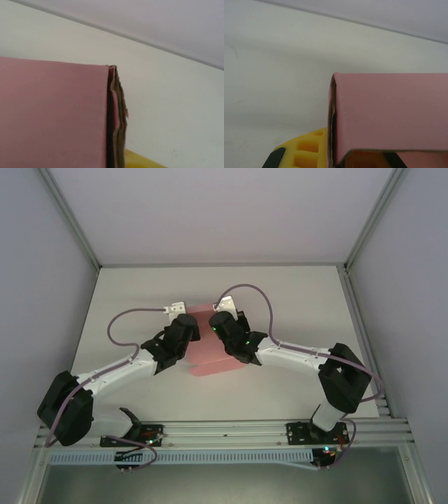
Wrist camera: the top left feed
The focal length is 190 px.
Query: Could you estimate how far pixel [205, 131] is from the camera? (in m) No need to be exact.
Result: Depth: 0.37 m.
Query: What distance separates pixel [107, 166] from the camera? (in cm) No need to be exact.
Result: The camera is 7 cm from pixel [107, 166].
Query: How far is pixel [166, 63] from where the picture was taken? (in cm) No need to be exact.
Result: About 46 cm.
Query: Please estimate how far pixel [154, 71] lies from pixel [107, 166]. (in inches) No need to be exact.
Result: My estimate is 15 in.
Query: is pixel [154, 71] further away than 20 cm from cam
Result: yes
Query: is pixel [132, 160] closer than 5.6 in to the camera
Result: yes
